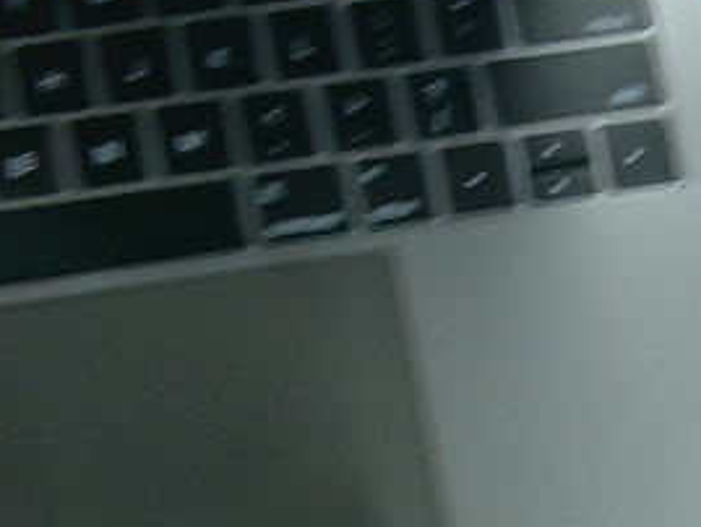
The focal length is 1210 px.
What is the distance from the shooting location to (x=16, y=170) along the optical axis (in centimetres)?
29.2

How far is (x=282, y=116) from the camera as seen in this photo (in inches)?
11.44

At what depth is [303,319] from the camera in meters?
0.284

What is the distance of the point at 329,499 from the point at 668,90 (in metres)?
0.126

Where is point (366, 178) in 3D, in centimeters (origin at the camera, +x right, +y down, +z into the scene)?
(0.4, -2.0, 28.7)

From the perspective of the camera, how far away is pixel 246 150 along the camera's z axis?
0.951 ft

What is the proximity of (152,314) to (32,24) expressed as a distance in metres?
0.074

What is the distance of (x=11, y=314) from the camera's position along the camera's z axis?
0.288 metres

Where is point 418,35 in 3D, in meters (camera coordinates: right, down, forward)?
(0.016, -0.054, 0.292)

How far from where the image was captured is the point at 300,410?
11.06 inches

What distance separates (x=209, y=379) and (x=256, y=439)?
1.8 centimetres

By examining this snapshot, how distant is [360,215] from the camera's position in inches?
11.27

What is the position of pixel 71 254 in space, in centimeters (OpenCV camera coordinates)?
(-6.4, -0.2, 28.9)

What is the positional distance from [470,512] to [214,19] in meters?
0.131

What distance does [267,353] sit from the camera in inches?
11.15

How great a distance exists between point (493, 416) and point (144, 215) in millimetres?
94

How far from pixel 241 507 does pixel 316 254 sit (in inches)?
2.40

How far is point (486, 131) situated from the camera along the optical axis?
288 millimetres
